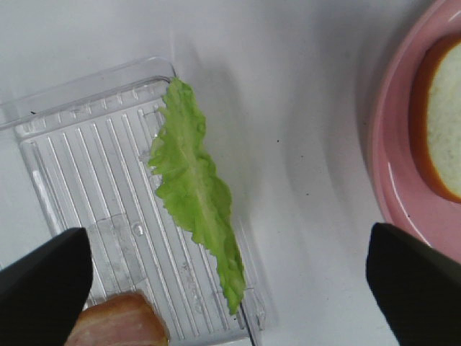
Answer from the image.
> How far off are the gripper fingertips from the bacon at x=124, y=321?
6.6 inches
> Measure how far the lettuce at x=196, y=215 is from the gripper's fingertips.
4.1 inches
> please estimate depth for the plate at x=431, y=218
8.6 inches
